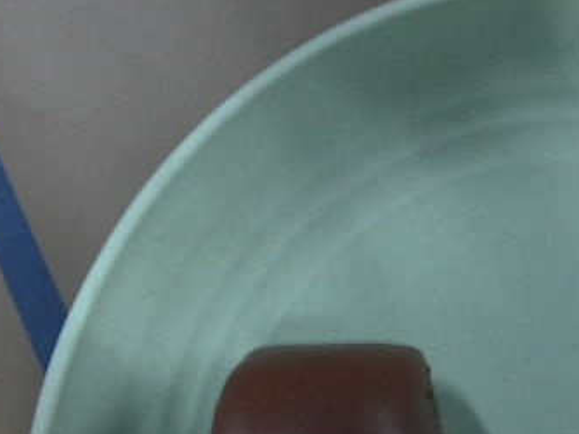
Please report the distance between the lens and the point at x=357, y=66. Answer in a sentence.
Relative to the camera, the point at x=357, y=66 sits at a depth of 15.4cm.

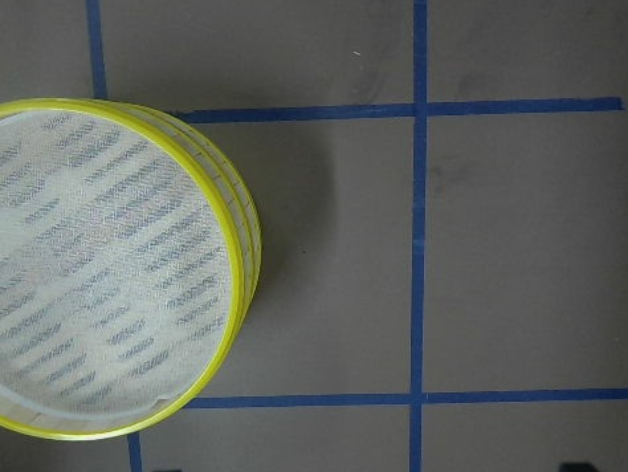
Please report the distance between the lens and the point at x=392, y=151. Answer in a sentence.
Relative to the camera, the point at x=392, y=151 sits at a depth of 47.5cm.

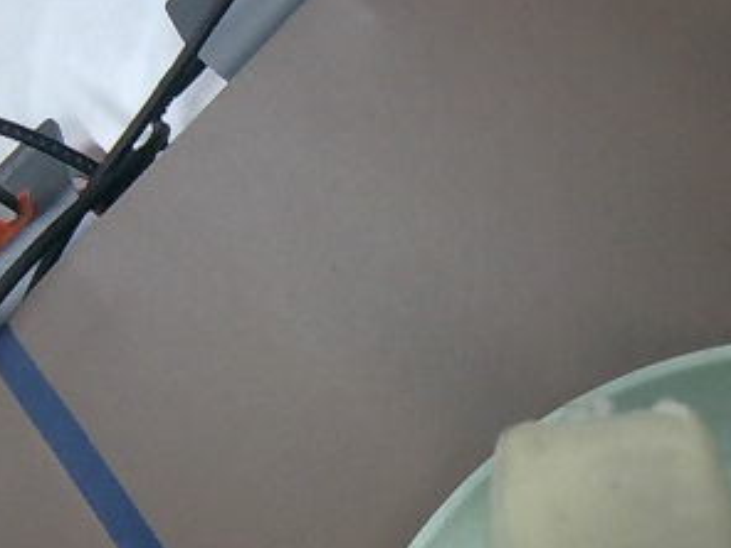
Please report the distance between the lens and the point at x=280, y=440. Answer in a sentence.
Relative to the camera, the point at x=280, y=440 sits at a depth of 28.2cm.

